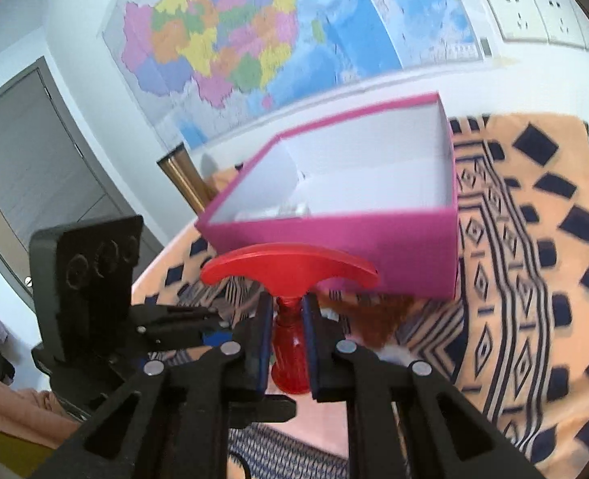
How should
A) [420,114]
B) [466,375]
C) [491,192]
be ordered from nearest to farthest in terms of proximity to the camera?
[466,375] < [491,192] < [420,114]

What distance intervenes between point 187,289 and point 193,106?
0.463 metres

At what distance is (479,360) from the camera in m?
0.131

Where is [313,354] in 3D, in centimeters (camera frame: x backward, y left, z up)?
(-8.0, -0.7, -4.0)

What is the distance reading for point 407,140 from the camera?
0.321 metres

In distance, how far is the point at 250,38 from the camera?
0.346 metres

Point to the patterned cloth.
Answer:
(519, 266)

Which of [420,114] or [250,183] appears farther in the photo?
[250,183]

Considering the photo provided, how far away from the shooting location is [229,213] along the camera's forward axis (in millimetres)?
346

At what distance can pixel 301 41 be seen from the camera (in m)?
0.318

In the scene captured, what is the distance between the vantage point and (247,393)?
0.065 m

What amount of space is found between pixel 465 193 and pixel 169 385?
1.116 ft

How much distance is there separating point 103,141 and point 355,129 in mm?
1371

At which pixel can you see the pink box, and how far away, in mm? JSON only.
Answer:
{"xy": [378, 242], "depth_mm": 171}

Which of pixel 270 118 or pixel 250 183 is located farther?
pixel 270 118

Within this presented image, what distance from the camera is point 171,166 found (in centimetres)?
53.0

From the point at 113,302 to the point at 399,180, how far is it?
1.173ft

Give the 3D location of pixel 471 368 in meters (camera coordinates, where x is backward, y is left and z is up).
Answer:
(-0.131, -0.132, -0.096)

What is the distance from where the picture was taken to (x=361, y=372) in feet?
0.217
